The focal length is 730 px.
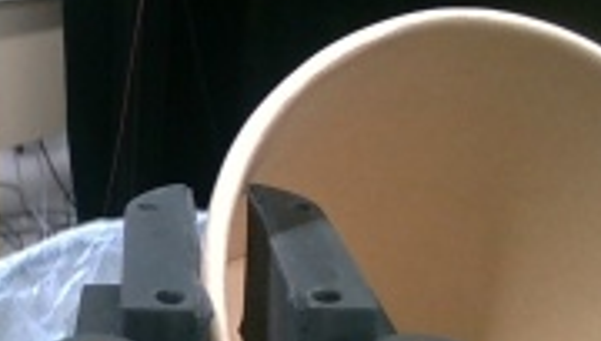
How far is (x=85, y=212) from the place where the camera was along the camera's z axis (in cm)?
149.1

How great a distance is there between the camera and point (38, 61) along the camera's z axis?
156.6cm

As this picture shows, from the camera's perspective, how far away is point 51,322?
0.838ft

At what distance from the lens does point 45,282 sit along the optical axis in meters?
0.255

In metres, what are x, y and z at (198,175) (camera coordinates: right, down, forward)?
(-0.214, 0.011, 1.499)

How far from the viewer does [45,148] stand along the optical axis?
2226 millimetres

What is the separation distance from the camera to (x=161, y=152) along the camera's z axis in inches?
58.16

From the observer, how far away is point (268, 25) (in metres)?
1.358

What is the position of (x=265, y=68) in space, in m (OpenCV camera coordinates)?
(-0.072, -0.190, 1.387)

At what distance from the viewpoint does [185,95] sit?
1431 mm

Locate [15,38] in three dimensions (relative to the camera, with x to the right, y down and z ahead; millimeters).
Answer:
(-615, -289, 1495)

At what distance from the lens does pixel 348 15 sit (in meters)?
1.244
